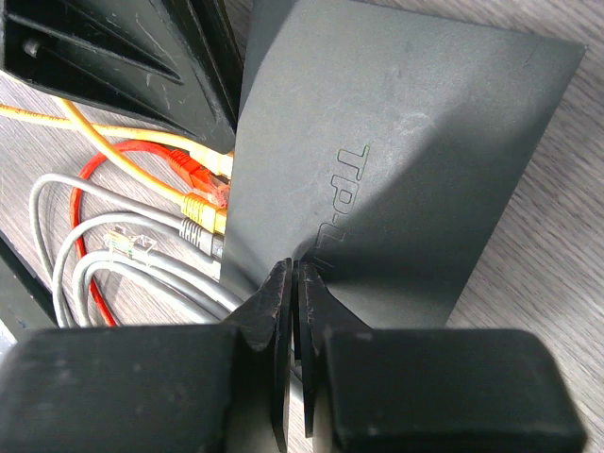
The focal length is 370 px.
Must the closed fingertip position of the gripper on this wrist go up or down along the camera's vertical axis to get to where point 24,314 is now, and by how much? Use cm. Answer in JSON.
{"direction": "down", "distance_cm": 7.5}

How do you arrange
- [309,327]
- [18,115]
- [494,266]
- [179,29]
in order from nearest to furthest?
[309,327] < [179,29] < [494,266] < [18,115]

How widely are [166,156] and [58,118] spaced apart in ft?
0.359

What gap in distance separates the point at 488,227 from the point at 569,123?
0.042 meters

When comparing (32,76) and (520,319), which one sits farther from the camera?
(520,319)

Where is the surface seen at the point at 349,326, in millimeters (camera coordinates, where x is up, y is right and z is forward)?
(-22, 10, 83)

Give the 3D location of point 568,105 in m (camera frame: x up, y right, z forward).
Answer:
(0.037, 0.081, 0.112)

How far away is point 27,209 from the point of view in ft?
1.034

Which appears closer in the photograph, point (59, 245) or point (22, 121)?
point (22, 121)

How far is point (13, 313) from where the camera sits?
15.58 inches

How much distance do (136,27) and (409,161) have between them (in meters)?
0.094

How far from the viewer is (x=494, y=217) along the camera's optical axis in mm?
107

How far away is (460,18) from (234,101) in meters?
0.082

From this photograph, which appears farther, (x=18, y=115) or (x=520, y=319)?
(x=18, y=115)

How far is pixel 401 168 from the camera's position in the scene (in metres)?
0.117

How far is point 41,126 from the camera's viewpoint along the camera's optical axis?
26.2 cm

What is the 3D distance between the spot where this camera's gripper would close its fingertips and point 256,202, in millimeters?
32

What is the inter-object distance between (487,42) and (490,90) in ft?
0.038

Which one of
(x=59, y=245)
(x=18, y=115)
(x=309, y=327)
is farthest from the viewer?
(x=59, y=245)

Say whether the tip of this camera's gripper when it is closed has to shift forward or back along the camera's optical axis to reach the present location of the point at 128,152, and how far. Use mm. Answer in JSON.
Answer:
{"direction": "forward", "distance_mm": 73}

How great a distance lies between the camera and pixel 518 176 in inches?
3.96

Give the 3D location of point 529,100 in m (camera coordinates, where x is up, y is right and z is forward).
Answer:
(0.032, 0.058, 0.093)

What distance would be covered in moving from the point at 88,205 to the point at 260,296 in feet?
0.717

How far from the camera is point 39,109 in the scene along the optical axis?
0.841ft

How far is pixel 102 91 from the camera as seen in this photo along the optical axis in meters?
0.131

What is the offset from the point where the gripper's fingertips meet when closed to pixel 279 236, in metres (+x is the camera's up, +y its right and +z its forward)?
(0.014, -0.007, 0.002)

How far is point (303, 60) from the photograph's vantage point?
0.121 meters
